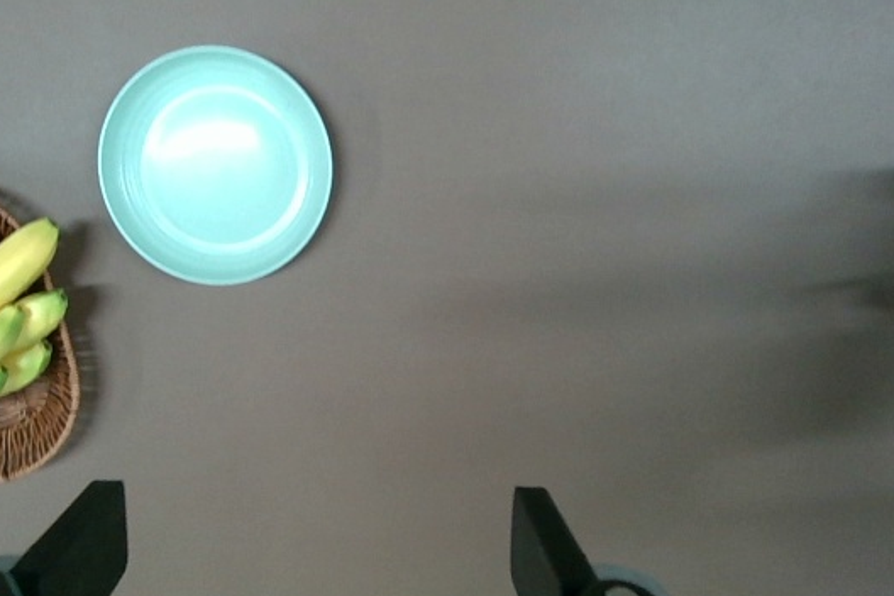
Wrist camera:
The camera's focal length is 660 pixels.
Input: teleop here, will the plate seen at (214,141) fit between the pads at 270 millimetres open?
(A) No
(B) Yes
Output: (B) Yes
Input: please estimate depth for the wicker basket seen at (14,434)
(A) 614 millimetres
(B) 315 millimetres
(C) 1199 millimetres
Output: (A) 614 millimetres
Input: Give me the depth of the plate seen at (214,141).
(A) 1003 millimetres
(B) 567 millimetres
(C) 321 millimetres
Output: (B) 567 millimetres
